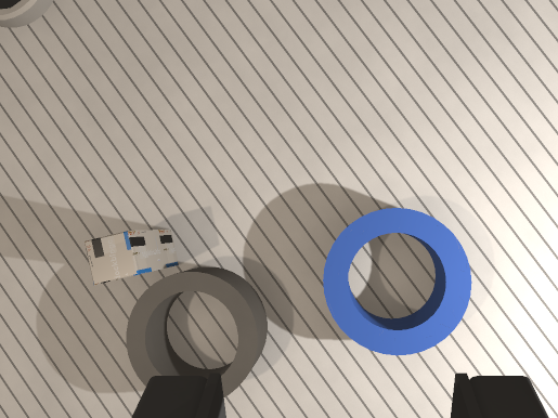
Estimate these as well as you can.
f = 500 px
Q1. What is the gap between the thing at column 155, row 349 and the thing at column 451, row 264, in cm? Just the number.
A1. 6

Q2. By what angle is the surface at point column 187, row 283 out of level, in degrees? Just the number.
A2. 0

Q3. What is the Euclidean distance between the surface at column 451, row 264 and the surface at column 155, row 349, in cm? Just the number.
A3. 25

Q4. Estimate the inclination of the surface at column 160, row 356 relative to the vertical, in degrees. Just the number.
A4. 0

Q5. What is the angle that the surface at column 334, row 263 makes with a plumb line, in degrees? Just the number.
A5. 90

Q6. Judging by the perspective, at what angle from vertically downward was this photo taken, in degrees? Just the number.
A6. 8

